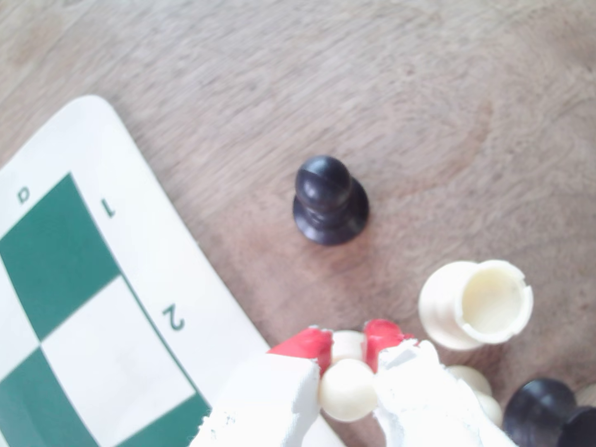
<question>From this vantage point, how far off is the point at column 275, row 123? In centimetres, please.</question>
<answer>13.5cm or so.</answer>
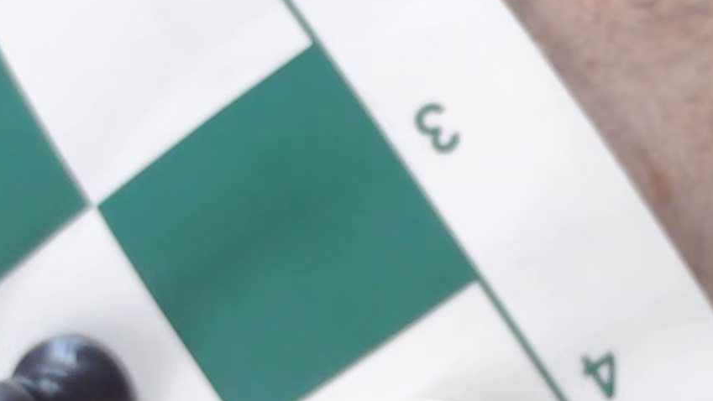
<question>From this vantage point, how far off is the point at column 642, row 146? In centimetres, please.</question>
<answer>13.0cm or so.</answer>
